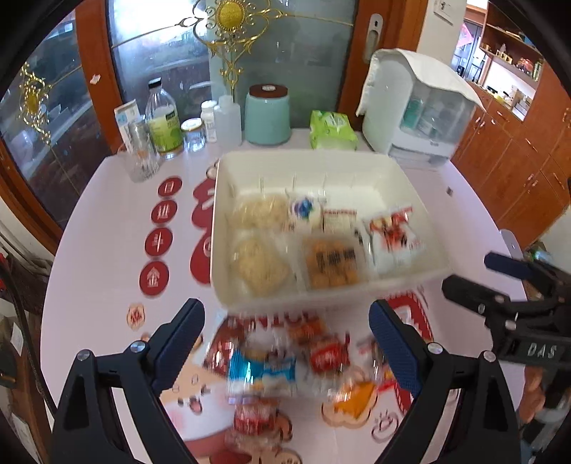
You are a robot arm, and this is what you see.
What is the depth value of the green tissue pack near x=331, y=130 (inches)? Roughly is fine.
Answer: approximately 17 in
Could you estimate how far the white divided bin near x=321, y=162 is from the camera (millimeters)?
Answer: approximately 361 mm
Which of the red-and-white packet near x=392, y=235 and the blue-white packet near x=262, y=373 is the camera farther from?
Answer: the red-and-white packet
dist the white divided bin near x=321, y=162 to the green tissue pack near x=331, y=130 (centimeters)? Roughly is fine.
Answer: approximately 13 cm
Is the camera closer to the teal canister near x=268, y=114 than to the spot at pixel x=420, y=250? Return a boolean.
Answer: false
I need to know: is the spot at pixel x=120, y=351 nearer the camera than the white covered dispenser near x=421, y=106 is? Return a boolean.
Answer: true
